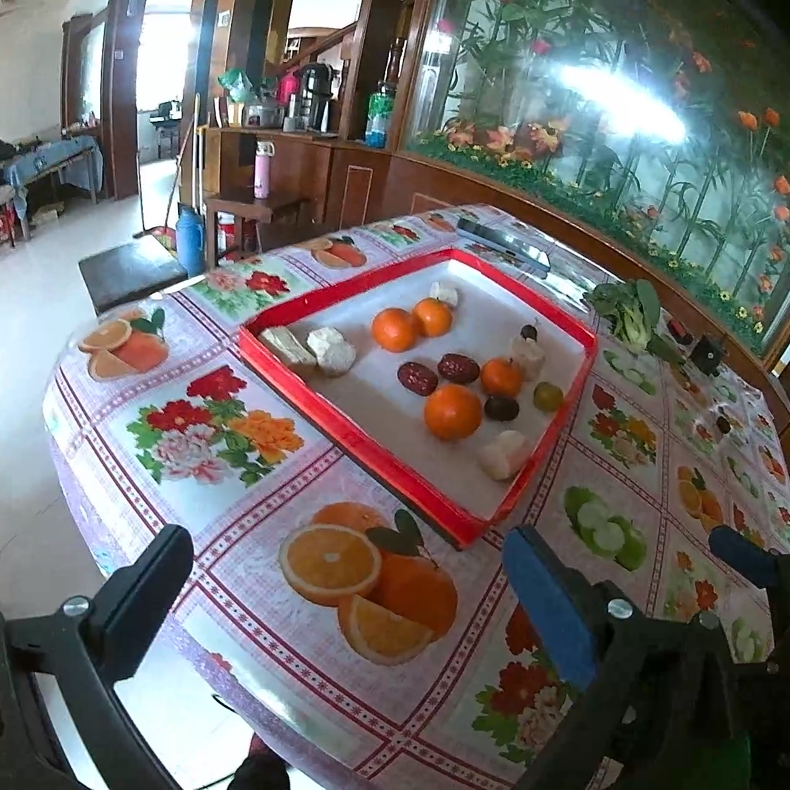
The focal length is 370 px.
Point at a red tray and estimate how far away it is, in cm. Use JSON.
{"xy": [461, 525], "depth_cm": 17.4}
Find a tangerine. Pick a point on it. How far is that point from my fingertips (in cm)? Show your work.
Where the fingertips would meet: at (345, 515), depth ≈ 13.1 cm
Tangerine: at (451, 412), depth ≈ 21.7 cm
Forward = object depth − fingertip depth = 21.7 − 13.1 = 8.6 cm
Right of the fingertips ≈ 6.3 cm
Down from the fingertips ≈ -3.8 cm
Distance = √(forward² + right² + down²) = √(8.6² + 6.3² + (-3.8)²) = 11.3 cm
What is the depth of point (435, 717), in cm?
12.2
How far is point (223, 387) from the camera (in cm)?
23.8
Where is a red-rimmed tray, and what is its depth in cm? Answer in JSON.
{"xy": [363, 407], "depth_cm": 24.2}
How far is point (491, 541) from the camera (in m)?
0.193
